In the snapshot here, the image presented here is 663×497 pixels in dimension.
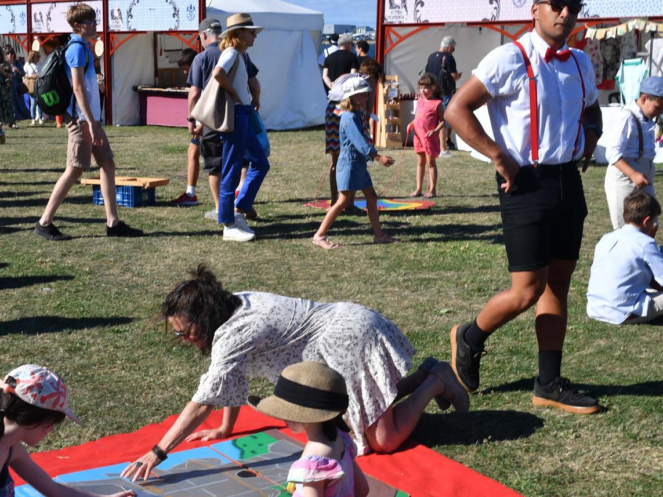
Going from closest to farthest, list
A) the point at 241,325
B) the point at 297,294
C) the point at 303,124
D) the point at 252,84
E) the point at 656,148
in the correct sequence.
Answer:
the point at 241,325 → the point at 297,294 → the point at 252,84 → the point at 656,148 → the point at 303,124

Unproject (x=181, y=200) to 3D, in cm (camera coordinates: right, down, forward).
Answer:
(-175, -56, 1130)

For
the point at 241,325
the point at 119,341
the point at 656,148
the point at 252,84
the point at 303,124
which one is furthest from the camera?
the point at 303,124

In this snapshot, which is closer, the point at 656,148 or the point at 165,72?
the point at 656,148

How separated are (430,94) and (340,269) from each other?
4896mm

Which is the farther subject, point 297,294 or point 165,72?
point 165,72

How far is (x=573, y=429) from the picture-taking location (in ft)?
15.5

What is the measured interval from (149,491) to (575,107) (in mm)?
2598

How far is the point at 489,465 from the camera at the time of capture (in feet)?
14.2

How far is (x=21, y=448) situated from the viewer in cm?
319

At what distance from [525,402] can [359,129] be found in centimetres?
404

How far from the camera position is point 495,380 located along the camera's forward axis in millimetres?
5424

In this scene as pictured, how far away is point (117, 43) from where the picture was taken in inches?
891

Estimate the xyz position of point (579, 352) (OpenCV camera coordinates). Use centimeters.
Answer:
(149, 63, 593)

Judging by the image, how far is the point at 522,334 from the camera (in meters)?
6.29

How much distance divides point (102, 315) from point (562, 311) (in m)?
3.21

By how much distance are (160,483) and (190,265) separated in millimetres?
4113

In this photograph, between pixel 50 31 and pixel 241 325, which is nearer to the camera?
pixel 241 325

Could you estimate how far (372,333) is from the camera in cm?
432

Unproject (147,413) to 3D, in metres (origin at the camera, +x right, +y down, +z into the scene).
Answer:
(-0.94, 0.85, 4.91)

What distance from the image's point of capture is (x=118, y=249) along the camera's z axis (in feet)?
28.7

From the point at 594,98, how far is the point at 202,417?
2474 mm

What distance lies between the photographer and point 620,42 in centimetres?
1752
